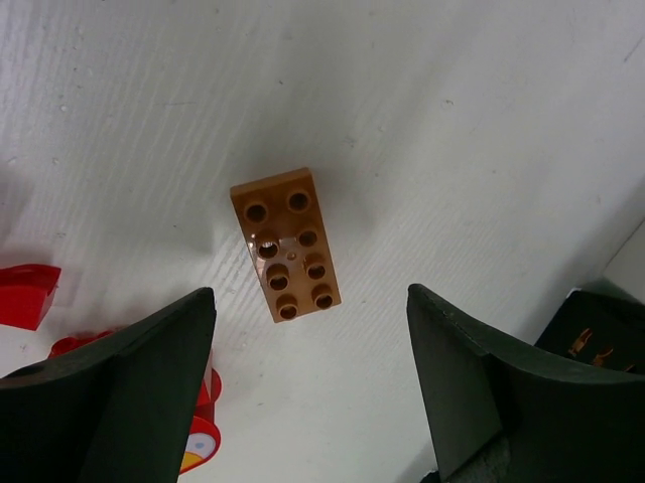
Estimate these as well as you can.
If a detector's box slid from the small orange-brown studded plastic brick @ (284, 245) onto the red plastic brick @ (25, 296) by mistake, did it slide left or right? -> left
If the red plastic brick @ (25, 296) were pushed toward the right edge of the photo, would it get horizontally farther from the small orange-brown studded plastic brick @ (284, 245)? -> no
